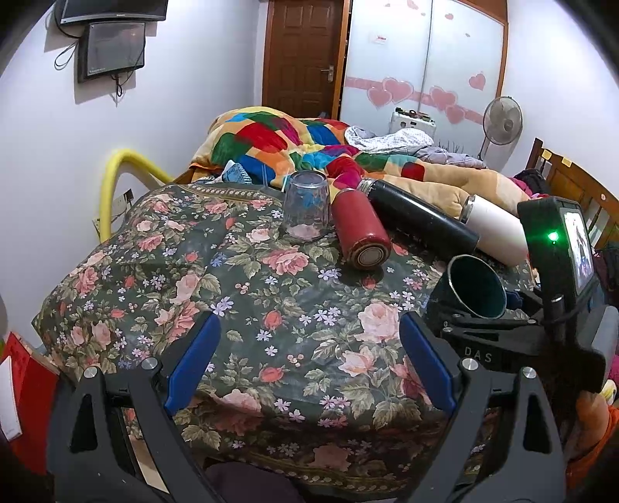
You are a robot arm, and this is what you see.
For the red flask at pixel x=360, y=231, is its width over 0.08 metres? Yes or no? No
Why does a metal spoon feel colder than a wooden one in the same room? Metal conducts heat away from your hand faster than wood does.
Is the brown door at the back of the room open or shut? The brown door is shut.
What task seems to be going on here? Handling bottles and containers
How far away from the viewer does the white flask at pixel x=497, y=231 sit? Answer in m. The depth is 0.284 metres.
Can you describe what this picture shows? A gripper is held over a surface covered with a dark floral cloth, with several bottles and containers on it, in a bedroom with a colourful patchwork blanket behind.
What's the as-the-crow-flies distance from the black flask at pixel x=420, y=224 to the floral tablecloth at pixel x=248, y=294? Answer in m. About 0.243 metres, straight-line.
